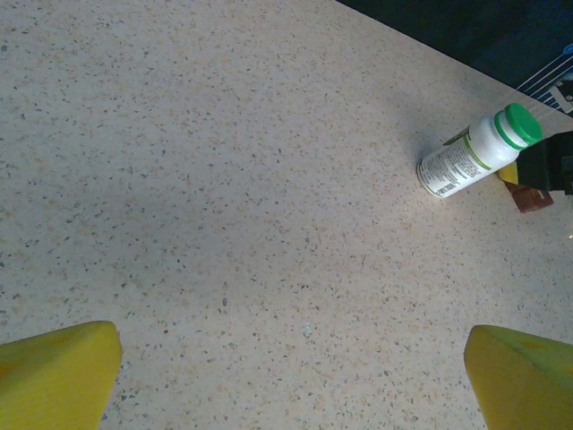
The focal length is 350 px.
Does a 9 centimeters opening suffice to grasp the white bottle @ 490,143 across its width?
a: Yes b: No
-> a
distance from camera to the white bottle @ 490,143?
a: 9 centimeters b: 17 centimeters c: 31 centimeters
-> c
